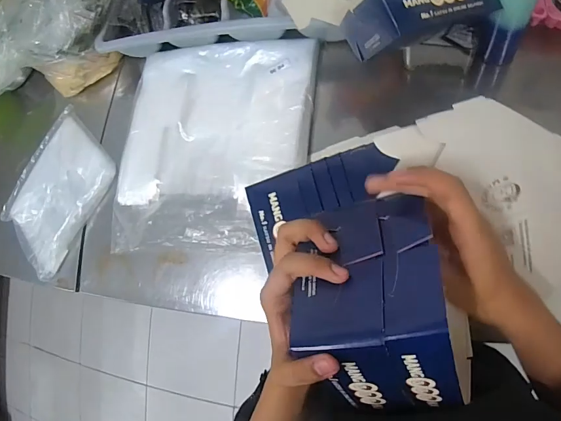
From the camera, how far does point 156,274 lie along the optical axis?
622 mm

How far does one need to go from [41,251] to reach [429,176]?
710 mm

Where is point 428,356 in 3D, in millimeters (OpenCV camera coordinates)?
(87, 86, 216)

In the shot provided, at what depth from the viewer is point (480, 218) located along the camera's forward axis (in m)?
0.242

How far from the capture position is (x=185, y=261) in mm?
605

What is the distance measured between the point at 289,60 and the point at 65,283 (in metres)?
0.562

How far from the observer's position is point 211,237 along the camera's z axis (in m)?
0.597

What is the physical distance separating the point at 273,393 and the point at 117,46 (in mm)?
670

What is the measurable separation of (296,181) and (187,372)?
1.242 m

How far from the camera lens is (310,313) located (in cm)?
24.6

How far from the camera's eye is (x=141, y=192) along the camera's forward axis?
0.647 metres

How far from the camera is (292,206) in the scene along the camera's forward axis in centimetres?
45.2

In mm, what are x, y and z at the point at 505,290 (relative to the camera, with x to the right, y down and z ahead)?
(161, 55, 253)

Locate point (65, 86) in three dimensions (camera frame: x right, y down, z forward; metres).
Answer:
(-0.459, -0.268, 0.737)

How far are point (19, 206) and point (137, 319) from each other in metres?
0.944

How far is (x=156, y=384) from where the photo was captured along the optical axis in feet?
4.881

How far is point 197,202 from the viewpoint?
0.610 metres
